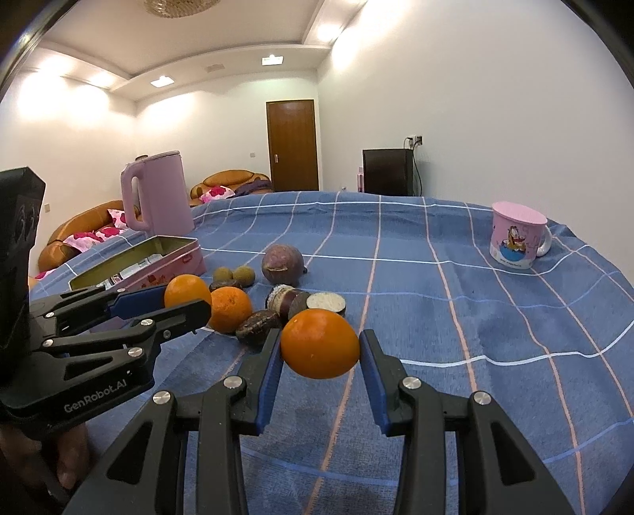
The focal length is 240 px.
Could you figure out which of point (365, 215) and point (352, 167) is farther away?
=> point (352, 167)
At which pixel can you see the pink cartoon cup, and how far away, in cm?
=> (514, 236), 27.0 cm
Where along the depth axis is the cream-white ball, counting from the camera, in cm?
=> no cream-white ball in view
